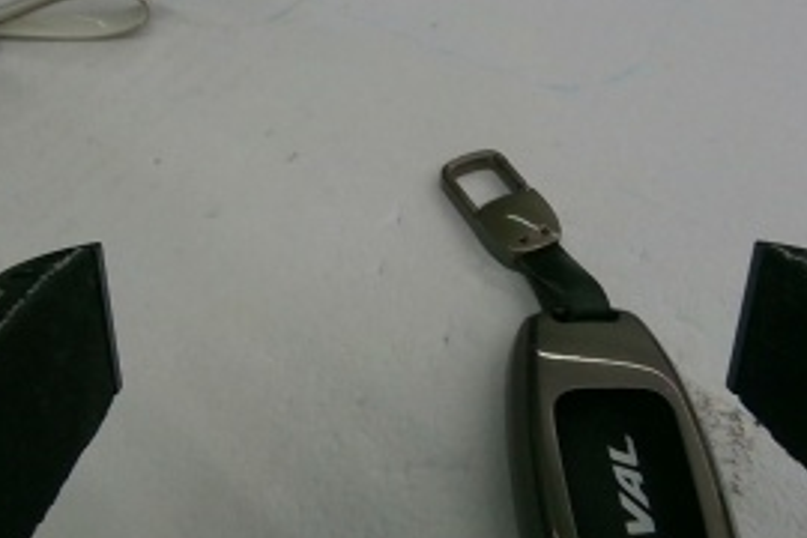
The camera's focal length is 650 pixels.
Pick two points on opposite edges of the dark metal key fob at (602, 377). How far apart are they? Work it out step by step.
Physical size ≈ 3.6 cm
Edges: (509, 403), (667, 360)
Apparent size = sqrt((667 - 509)^2 + (403 - 360)^2) = 164 px
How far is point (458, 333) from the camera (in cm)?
16.9
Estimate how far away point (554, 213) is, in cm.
19.3
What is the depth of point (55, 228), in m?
0.196
